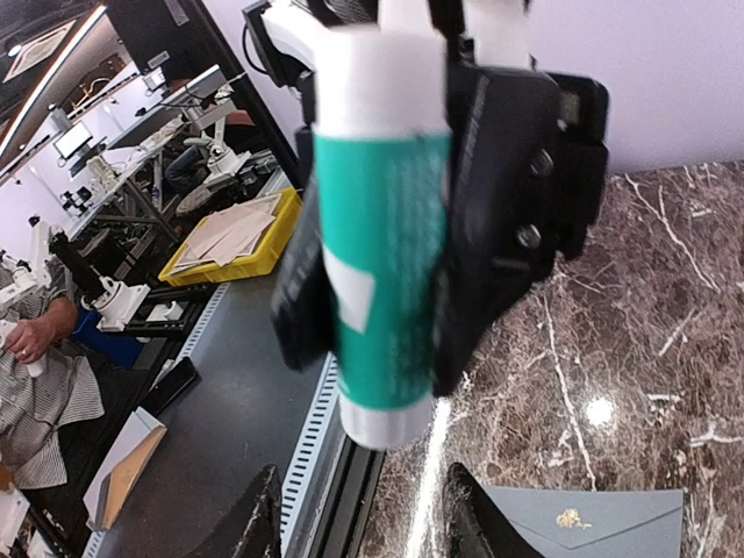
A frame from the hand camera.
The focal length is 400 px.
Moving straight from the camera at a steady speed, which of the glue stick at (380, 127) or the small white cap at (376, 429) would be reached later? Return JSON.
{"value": "the small white cap"}

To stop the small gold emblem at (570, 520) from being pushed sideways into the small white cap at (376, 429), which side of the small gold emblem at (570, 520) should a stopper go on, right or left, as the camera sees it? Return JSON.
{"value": "left"}

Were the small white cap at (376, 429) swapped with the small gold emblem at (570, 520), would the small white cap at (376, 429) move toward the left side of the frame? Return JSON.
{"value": "no"}

